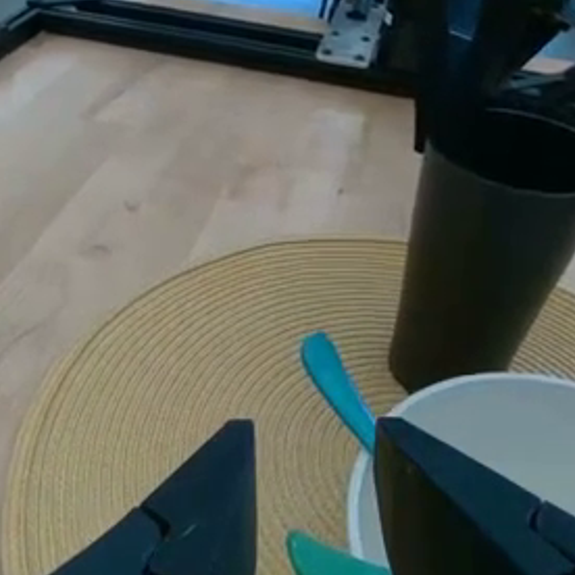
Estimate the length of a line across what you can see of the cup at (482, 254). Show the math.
Actual span: about 6.5 cm
Edge pixels: (409, 241), (563, 269)
Apparent span = sqrt((563 - 409)^2 + (269 - 241)^2) = 157 px
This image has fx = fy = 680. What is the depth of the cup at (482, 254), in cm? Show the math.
Distance = focal length * actual span / apparent span = 680 * 6.5 / 157 = 28.2 cm
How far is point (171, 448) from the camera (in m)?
0.311
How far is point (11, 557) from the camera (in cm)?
26.6
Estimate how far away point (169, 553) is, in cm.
6.4
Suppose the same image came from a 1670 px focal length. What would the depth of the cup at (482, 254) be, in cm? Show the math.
Distance = focal length * actual span / apparent span = 1670 * 6.5 / 157 = 69.1 cm
